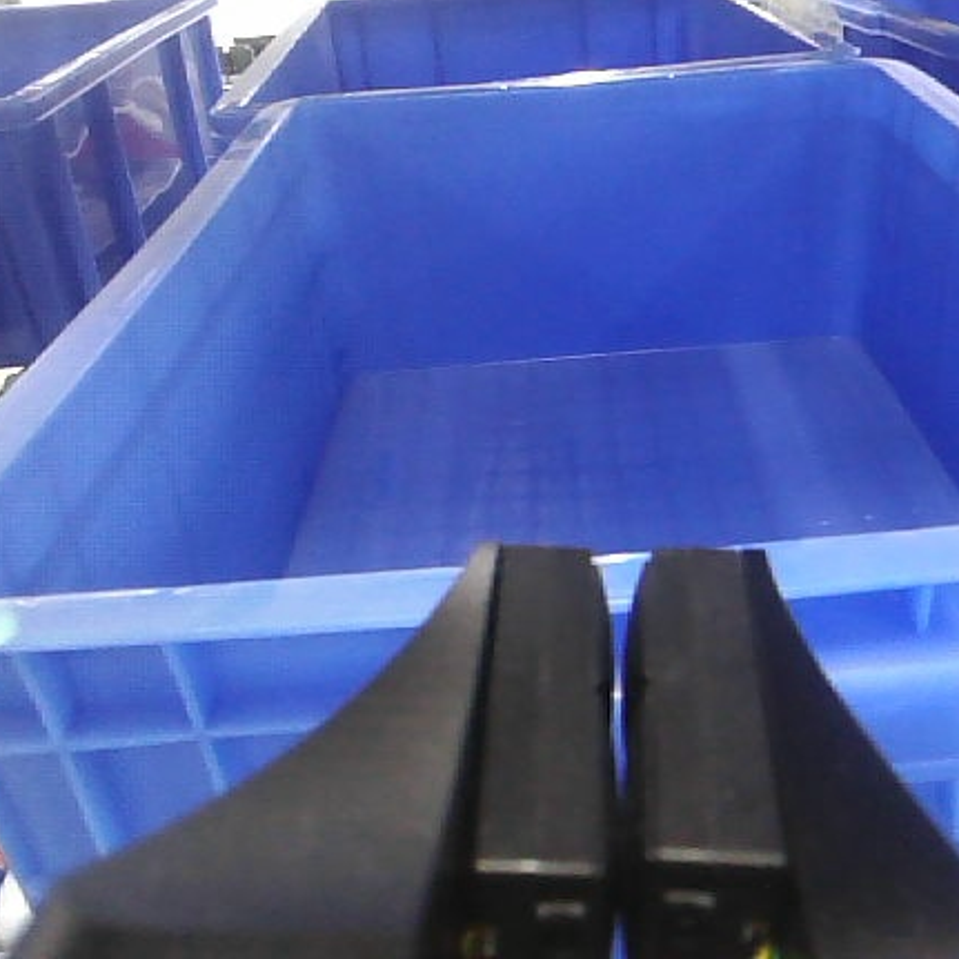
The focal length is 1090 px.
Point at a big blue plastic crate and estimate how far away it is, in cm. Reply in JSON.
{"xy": [666, 18], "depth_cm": 94.3}
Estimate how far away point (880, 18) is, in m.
0.718
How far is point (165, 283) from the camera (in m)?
0.359
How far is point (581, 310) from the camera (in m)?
0.626
